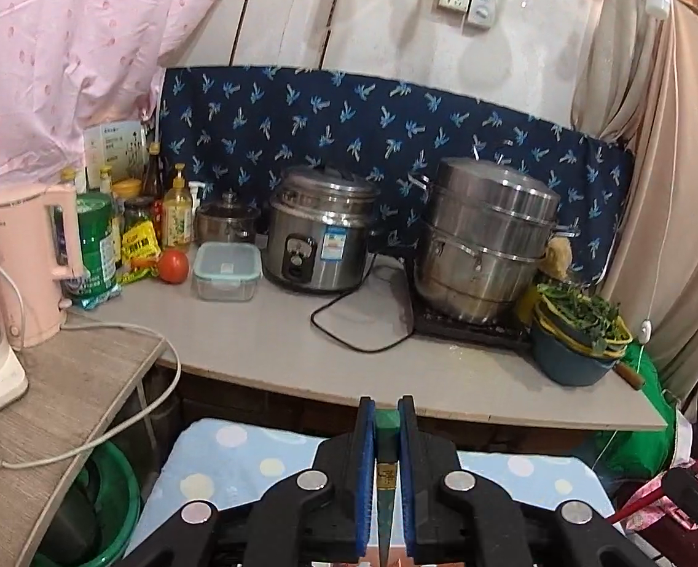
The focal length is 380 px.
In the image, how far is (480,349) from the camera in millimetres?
774

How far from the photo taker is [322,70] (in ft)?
2.977

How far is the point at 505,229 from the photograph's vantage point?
2.212 feet

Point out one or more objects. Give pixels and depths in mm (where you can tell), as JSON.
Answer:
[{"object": "green chopstick", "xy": [384, 475]}, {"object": "pink spotted sheet", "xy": [35, 33]}, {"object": "navy leaf-printed cloth", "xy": [386, 113], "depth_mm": 941}]

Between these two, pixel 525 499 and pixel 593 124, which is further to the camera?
pixel 593 124

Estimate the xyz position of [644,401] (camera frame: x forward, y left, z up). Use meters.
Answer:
(0.670, -0.707, -0.276)

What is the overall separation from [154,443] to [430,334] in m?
0.636

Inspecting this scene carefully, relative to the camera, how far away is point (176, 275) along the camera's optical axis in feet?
2.577

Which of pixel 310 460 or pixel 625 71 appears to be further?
pixel 625 71

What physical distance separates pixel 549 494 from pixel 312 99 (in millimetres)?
1043

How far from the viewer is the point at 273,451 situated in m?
0.493

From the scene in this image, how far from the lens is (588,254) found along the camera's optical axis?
3.073 feet

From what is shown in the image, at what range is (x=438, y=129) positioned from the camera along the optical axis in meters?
0.949

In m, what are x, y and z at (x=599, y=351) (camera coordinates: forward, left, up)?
(0.597, -0.474, -0.125)

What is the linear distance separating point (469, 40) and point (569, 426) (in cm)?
107.6

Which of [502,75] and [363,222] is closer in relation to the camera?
[363,222]

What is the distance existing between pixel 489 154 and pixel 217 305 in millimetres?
803

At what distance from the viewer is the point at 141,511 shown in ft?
1.650
